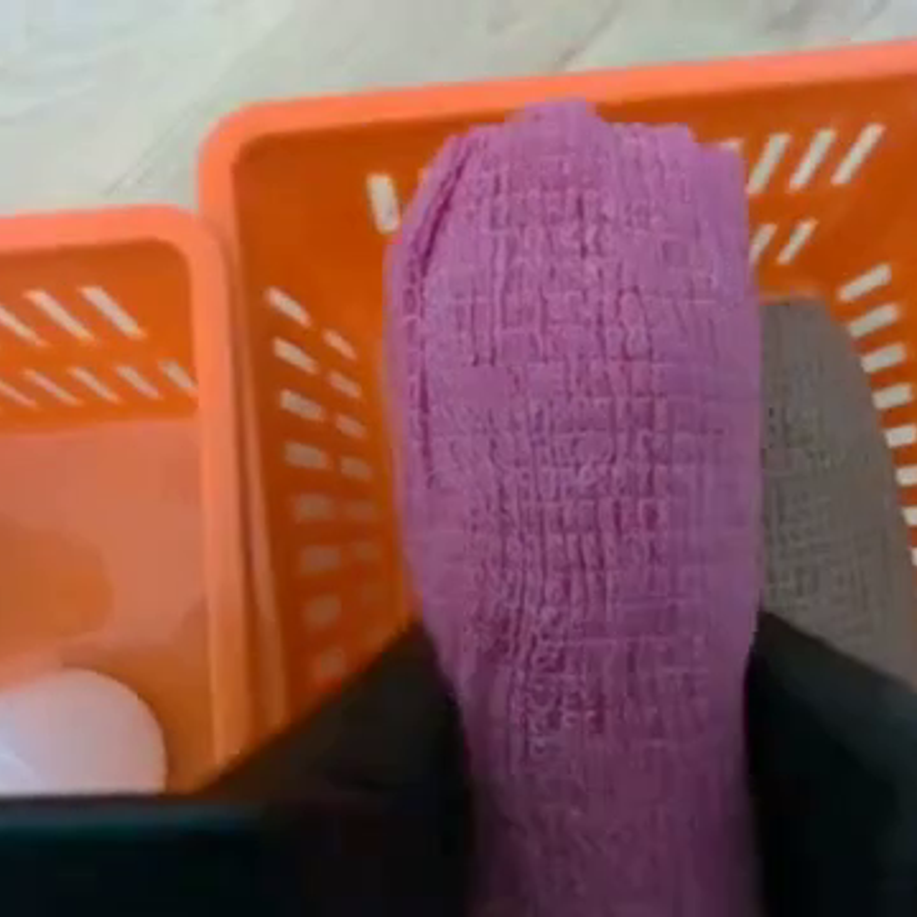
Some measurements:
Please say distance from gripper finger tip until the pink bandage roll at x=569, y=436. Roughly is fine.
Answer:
About 4 centimeters
